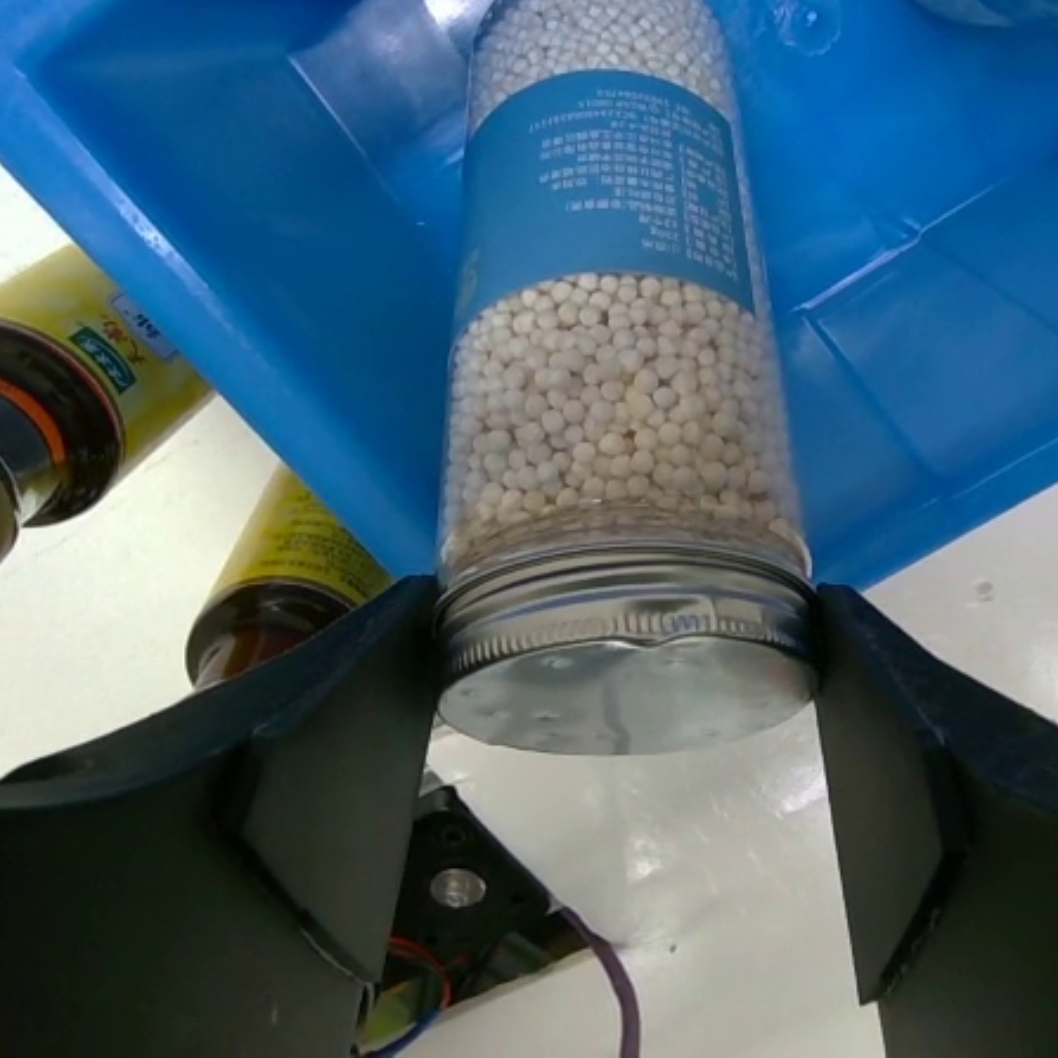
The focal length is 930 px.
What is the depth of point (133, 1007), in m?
0.069
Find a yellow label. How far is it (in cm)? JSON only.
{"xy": [65, 299], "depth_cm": 16.0}
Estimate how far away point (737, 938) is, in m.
0.380
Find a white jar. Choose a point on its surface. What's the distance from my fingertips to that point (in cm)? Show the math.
Where the fingertips would meet: at (625, 603), depth ≈ 14.9 cm
White jar: at (616, 465), depth ≈ 13.0 cm
Ahead = object depth - fingertip depth = 13.0 - 14.9 = -1.9 cm
Right of the fingertips ≈ -0.1 cm
Down from the fingertips ≈ -2.1 cm
Total distance = √(ahead² + right² + down²) = √((-1.9)² + (-0.1)² + (-2.1)²) = 2.8 cm
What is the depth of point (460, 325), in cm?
16.0
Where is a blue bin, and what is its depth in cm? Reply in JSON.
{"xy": [1037, 240], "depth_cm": 21.5}
